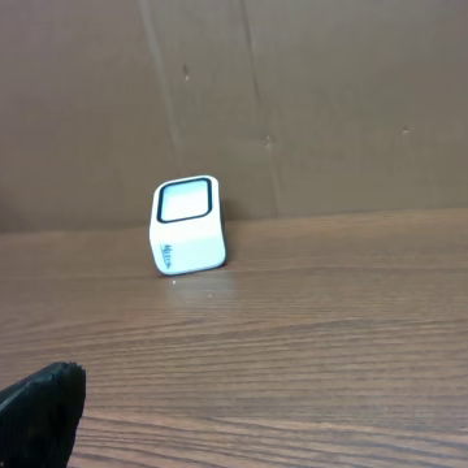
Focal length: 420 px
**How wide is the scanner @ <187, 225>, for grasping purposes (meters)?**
That'd be about 0.089 m.

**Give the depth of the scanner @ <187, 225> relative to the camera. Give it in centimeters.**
It's 51.5 cm away.

